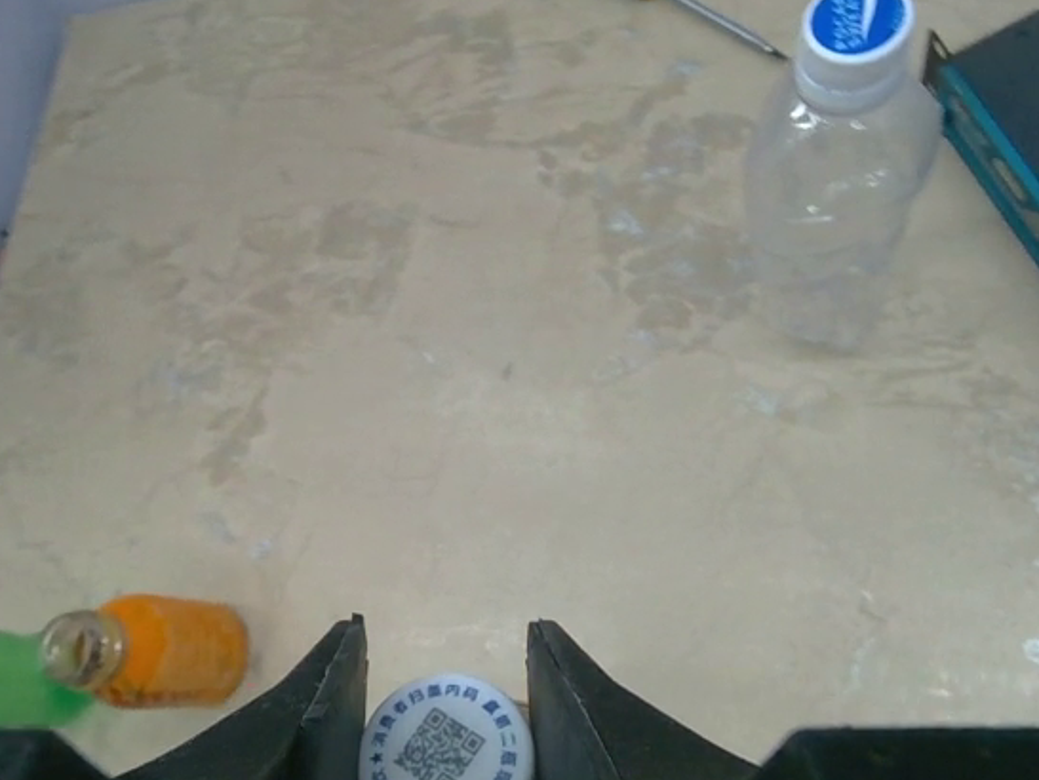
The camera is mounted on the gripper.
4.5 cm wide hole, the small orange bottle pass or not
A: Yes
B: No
B
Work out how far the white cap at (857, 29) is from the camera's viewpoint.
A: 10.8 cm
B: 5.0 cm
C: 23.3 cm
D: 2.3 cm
C
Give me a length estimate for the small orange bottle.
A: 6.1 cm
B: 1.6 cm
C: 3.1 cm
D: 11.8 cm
D
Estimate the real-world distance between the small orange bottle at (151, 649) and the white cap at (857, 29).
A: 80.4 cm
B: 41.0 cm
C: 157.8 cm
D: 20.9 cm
B
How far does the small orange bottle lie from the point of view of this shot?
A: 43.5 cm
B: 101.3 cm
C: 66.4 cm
A
